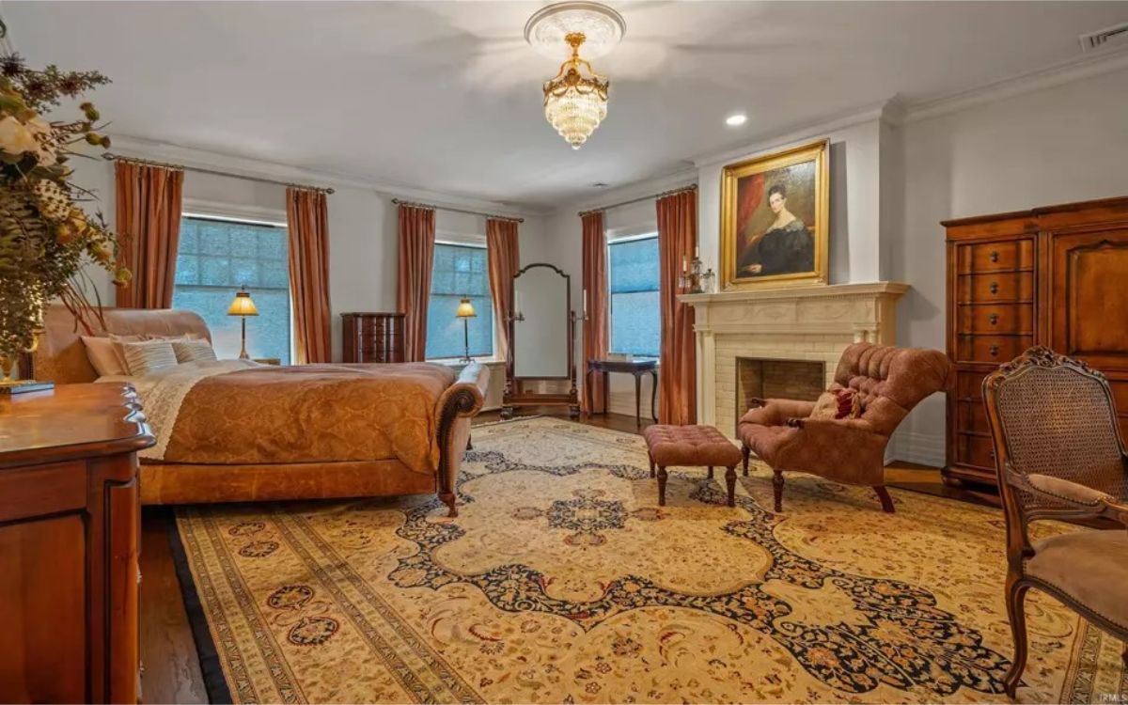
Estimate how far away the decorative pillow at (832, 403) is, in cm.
341.6
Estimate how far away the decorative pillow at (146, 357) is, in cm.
375.2
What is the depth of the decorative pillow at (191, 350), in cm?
423.4
